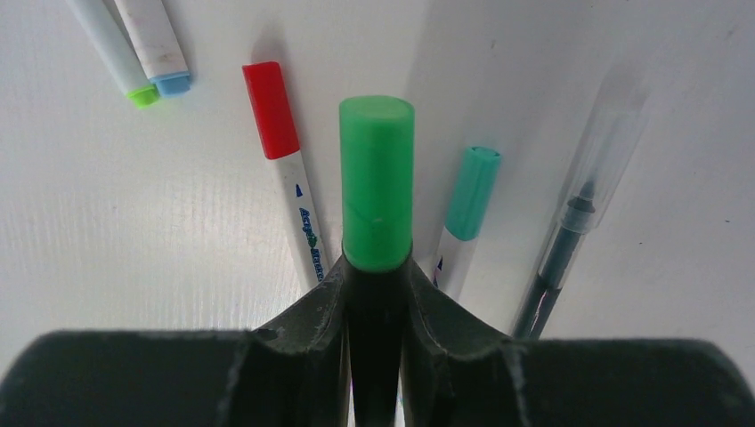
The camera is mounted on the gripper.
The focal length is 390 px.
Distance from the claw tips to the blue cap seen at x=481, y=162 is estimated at 2 inches.
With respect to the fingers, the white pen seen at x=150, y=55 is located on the left.
